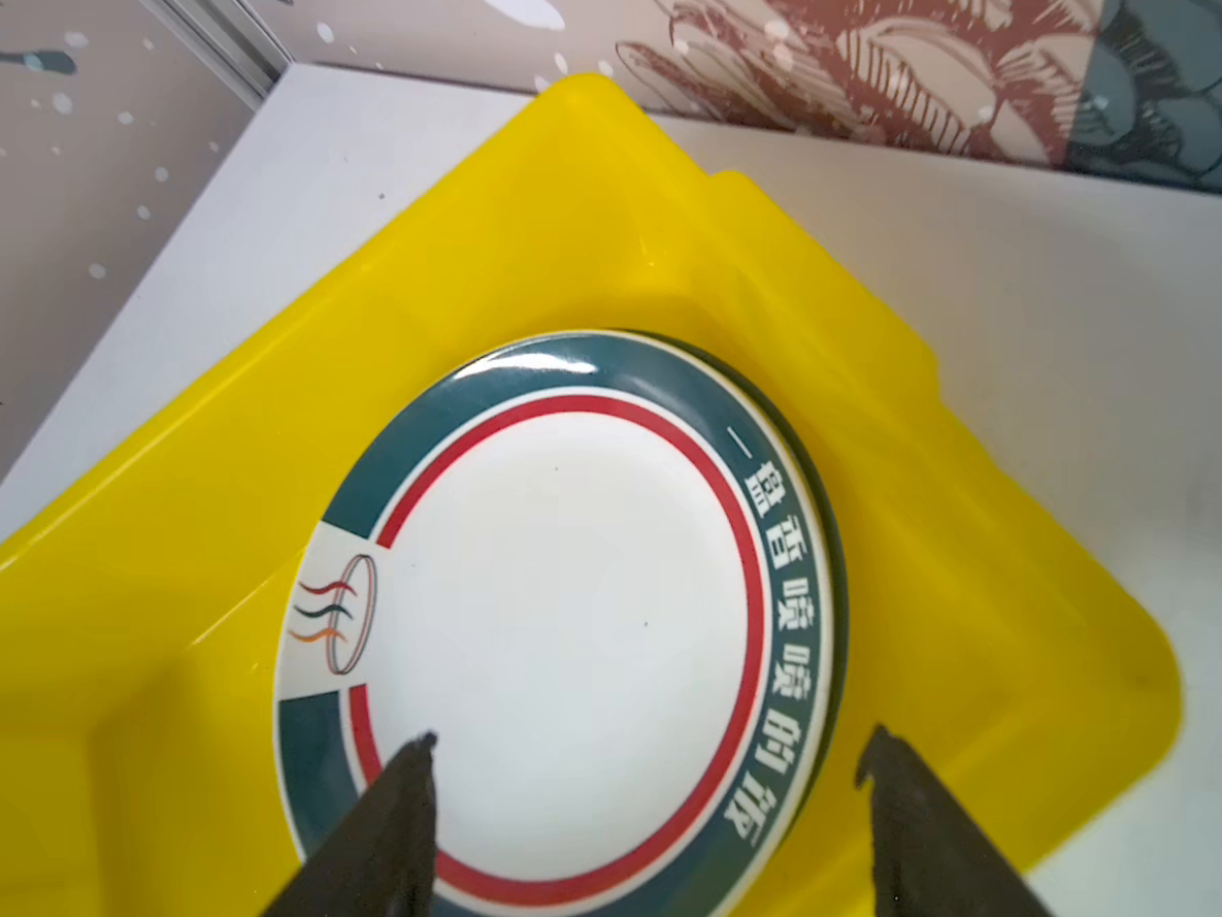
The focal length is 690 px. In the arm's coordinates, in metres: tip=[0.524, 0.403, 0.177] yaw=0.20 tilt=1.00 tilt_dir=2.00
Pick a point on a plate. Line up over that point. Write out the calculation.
Plate: pixel (571, 582)
Spot straight below the gripper: (791, 783)
Gap right in the picture ≈ -0.079 m
Gap up in the picture ≈ 0.061 m
Picture right, in the arm's axes = (cos(yaw), sin(yaw)) = (cos(0.20), sin(0.20)) = (0.980, 0.199)
Picture up, in the arm's axes = (-sin(yaw), cos(yaw)) = (-0.199, 0.980)
Move = gap right × picture right + gap up × picture up = -0.079 × (0.980, 0.199) + 0.061 × (-0.199, 0.980) = (-0.090, 0.044) m
Goal = tip + move = (0.524, 0.403) + (-0.090, 0.044) = (0.434, 0.447) m
Distance to move = √((-0.090)² + 0.044²) = 0.100 m
Lined up before moving (within 0.02 m)? 0.100 ≥ 0.02, so no
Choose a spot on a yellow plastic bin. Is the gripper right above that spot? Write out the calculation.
Yellow plastic bin: pixel (29, 827)
Spot straight below the gripper: (791, 783)
Gap right in the picture ≈ -0.304 m
Gap up in the picture ≈ -0.018 m
Picture right, in the arm's axes = (cos(yaw), sin(yaw)) = (cos(0.20), sin(0.20)) = (0.980, 0.199)
Picture up, in the arm's axes = (-sin(yaw), cos(yaw)) = (-0.199, 0.980)
Move = gap right × picture right + gap up × picture up = -0.304 × (0.980, 0.199) + (-0.018) × (-0.199, 0.980) = (-0.294, -0.078) m
Goal = tip + move = (0.524, 0.403) + (-0.294, -0.078) = (0.230, 0.325) m
Distance to move = √((-0.294)² + (-0.078)²) = 0.304 m
Lined up (within 0.02 m)? 0.304 ≥ 0.02, so no
